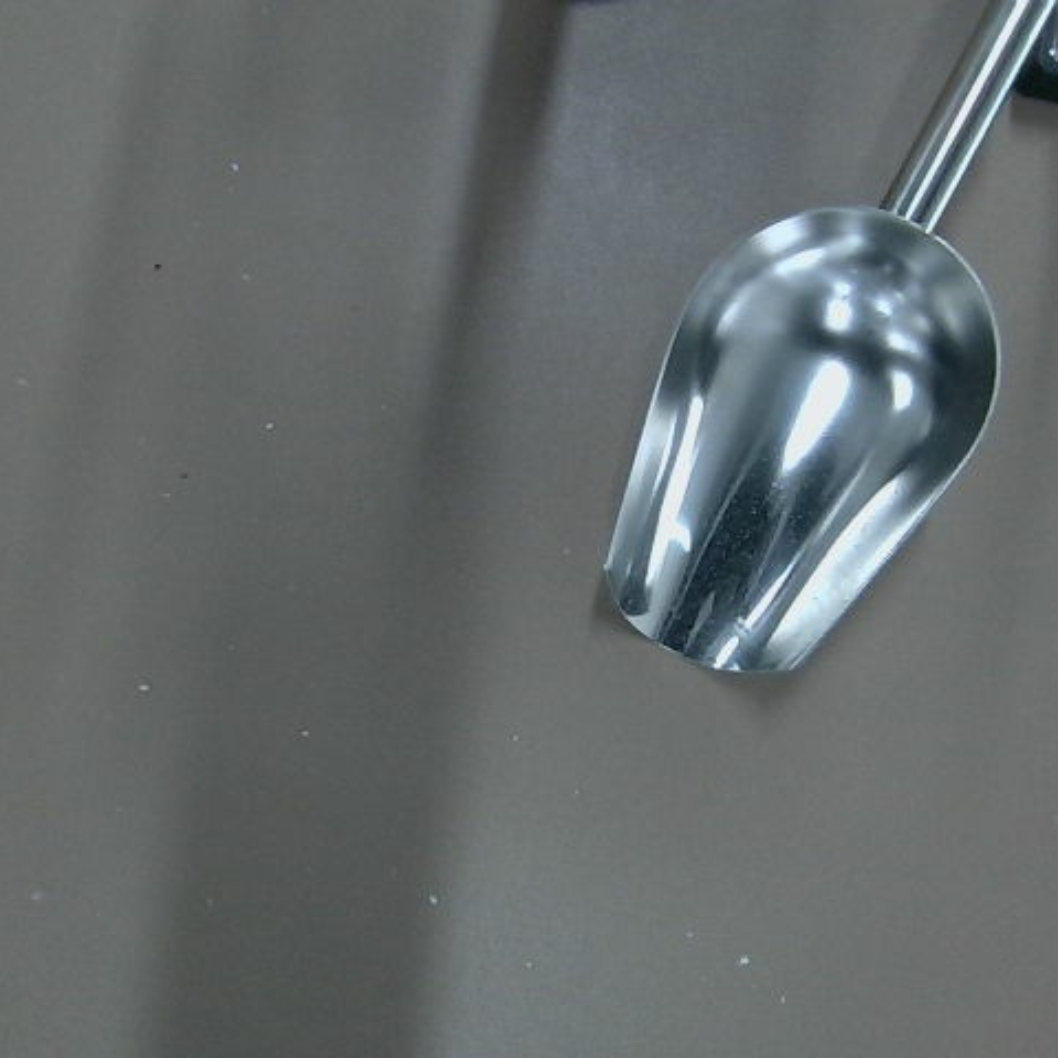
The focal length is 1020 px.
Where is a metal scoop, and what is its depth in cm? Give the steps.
Position in the image: (823, 402)
Opposite edges: (709, 272), (998, 375)
Size in the image = √((998 − 709)² + (375 − 272)²) = 307 px
Real size ≈ 8.9 cm
Depth = focal length × real size / size in the image = 1020 × 8.9 / 307 = 29.6 cm
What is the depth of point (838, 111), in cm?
34.9
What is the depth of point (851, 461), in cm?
31.1
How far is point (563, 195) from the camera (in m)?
0.346
